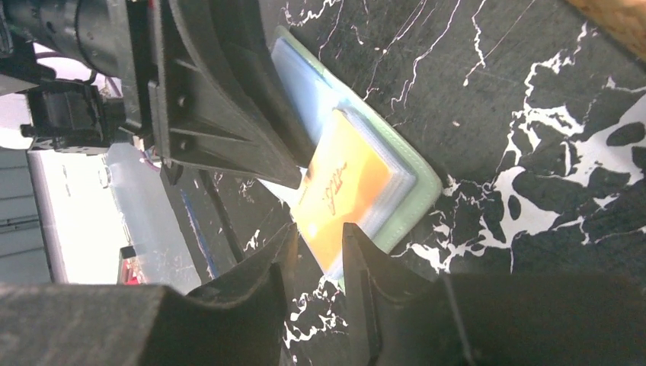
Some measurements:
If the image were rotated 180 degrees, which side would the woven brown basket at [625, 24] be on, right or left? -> left
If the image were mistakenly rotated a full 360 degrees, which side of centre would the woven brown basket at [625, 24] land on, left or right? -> right
